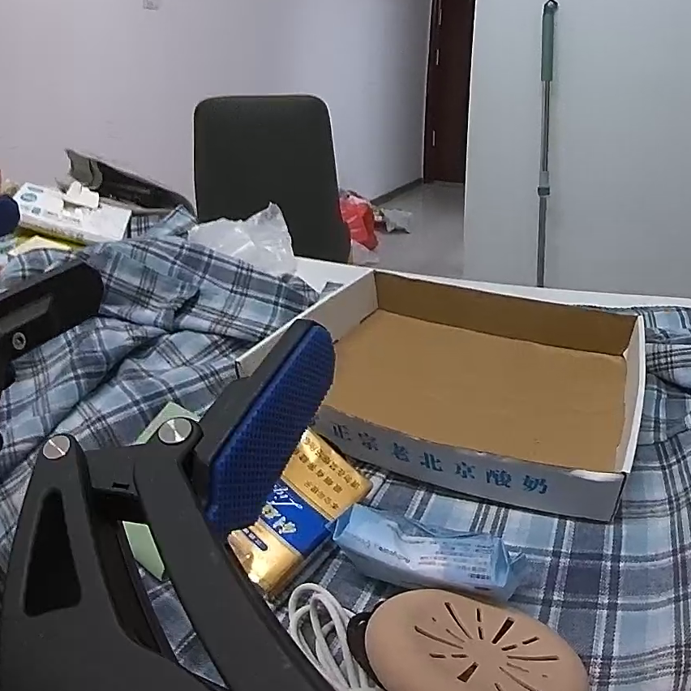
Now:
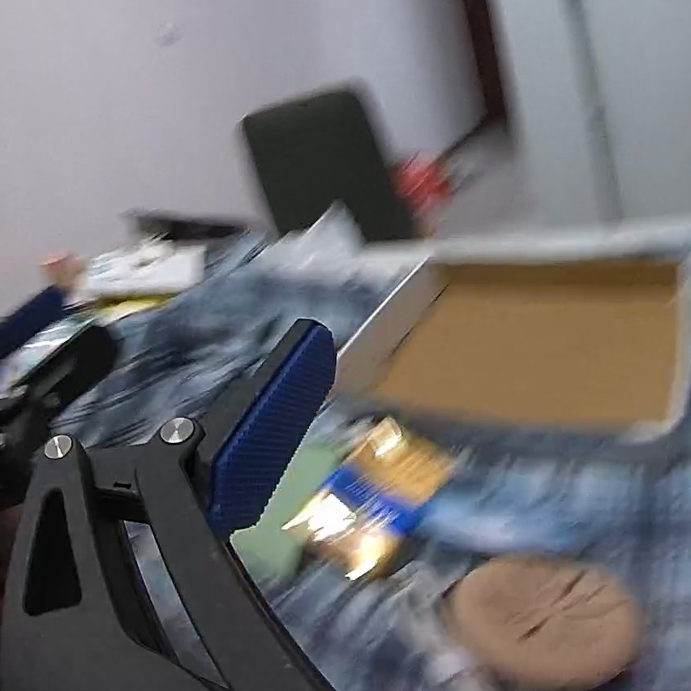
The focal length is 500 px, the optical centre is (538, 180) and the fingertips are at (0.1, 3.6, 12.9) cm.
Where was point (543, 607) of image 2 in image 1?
[481, 645]
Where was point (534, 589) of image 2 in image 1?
[469, 624]
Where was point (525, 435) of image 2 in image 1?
[454, 464]
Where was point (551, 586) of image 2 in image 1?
[485, 624]
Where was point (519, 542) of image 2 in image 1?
[442, 576]
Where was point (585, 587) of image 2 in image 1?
[517, 631]
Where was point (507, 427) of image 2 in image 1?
[434, 452]
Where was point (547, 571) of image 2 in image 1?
[476, 608]
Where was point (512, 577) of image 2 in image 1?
[442, 609]
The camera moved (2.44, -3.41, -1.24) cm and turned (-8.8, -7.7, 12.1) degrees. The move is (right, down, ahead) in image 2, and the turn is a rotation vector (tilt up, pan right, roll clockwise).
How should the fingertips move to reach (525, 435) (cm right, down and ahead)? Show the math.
Same point in image 1: (454, 464)
Lens distortion: too large to triangulate
Depth by eye ≈ 25.9 cm
Right of the camera ≈ -0.7 cm
Down from the camera ≈ 14.6 cm
Offset = (right, down, depth) - fingertips = (-0.7, 14.6, 25.9) - (0.1, 3.6, 12.9) = (-0.8, 11.0, 13.0) cm
Between the fingers? no
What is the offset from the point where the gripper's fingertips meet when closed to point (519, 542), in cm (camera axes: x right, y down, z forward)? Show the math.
Same point in image 1: (442, 576)
Lens distortion: too large to triangulate
Depth by eye ≈ 19.6 cm
Right of the camera ≈ -0.9 cm
Down from the camera ≈ 17.6 cm
Offset = (right, down, depth) - fingertips = (-0.9, 17.6, 19.6) - (0.1, 3.6, 12.9) = (-1.0, 14.0, 6.7) cm
Between the fingers? no
